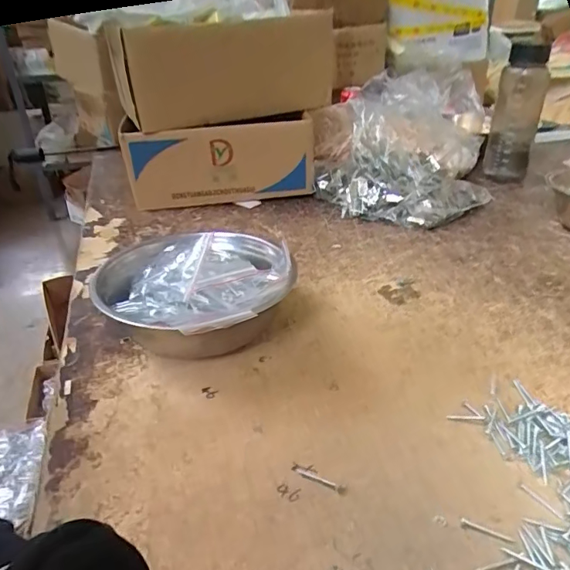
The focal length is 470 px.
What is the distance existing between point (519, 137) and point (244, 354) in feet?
2.440

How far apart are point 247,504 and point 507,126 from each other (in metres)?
0.853

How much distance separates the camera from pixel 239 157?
80.5 centimetres

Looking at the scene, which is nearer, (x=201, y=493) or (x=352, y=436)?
(x=201, y=493)

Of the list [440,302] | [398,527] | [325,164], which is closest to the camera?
[398,527]

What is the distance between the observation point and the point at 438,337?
19.30 inches

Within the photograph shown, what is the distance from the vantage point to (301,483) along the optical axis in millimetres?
342

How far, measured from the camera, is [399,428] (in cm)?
38.3

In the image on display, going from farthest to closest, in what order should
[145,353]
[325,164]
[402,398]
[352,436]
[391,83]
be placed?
[391,83] > [325,164] > [145,353] > [402,398] > [352,436]

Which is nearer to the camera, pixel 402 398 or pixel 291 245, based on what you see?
pixel 402 398

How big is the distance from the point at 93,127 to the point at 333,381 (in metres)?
1.172

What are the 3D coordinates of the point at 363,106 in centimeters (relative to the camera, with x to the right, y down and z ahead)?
(12.9, -29.2, 77.1)

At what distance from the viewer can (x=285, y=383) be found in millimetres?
431

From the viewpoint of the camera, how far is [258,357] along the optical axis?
1.512 feet

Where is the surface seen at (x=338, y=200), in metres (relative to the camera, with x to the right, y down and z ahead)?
(0.094, -0.148, 0.824)

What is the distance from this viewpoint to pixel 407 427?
384 millimetres

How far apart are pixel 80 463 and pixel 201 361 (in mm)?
136

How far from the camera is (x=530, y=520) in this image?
12.44 inches

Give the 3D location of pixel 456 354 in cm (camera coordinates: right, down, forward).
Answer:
(16.9, 6.9, 46.4)

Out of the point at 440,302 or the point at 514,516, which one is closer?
the point at 514,516

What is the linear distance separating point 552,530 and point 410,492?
0.091 metres

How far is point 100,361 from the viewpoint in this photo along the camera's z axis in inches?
18.23

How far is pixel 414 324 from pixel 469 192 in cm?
36.8
